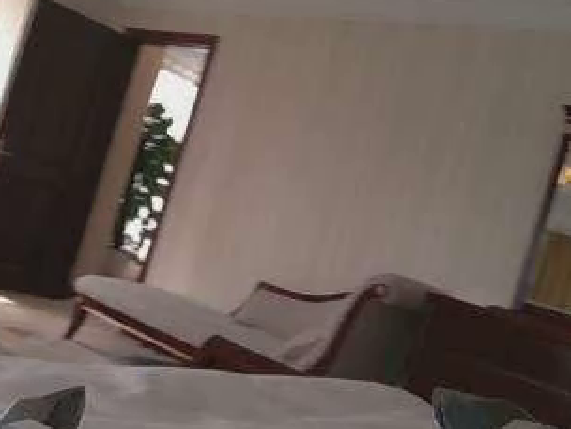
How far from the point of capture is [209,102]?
4.876 metres

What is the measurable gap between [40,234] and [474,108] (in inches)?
121.10

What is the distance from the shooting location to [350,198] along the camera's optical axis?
13.647 feet

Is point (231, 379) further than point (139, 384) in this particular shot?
Yes

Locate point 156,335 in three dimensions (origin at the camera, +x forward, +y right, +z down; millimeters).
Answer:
(3695, -656, 618)

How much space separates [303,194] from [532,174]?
128.1 cm

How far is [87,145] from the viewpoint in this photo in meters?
5.305

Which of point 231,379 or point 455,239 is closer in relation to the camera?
point 231,379

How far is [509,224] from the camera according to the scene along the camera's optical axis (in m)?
3.656

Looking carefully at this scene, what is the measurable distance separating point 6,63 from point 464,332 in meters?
3.436

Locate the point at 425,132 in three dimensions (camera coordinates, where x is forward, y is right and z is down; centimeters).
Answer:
(400.0, 73.7, -43.2)

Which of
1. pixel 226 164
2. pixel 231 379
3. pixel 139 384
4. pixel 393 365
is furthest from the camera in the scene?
pixel 226 164

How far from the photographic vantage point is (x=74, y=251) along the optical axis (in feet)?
17.650

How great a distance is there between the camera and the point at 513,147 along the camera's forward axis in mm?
3724

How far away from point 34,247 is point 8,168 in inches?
24.08

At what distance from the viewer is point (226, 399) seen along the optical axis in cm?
110.9

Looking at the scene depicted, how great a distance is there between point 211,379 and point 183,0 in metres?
4.462

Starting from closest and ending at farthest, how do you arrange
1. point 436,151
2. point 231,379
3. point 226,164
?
point 231,379, point 436,151, point 226,164

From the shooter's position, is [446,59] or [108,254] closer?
[446,59]

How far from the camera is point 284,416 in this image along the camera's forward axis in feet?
3.776

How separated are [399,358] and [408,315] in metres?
0.262

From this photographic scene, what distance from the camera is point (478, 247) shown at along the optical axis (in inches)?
146.43

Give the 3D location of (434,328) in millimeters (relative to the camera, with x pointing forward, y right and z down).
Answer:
(3263, 646, 498)
